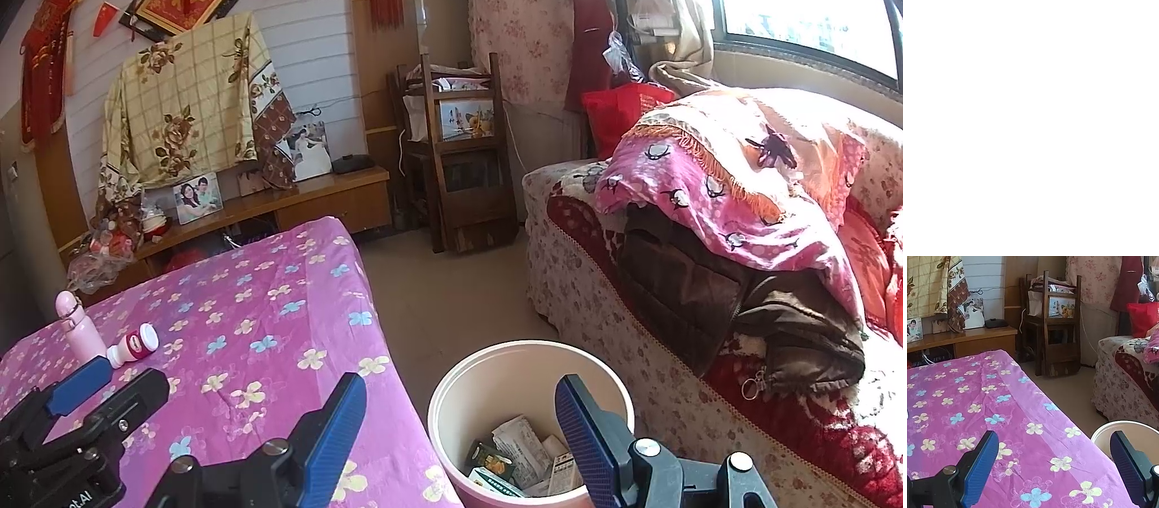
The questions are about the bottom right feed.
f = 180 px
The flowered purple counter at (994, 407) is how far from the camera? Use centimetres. 44.8 cm.
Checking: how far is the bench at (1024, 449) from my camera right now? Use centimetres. 32.7 cm.
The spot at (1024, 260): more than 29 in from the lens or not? Yes.
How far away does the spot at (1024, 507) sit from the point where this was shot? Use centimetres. 22.0 cm.
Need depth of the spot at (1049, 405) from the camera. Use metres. 0.460 m.
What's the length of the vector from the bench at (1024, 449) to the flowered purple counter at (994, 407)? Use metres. 0.157 m.
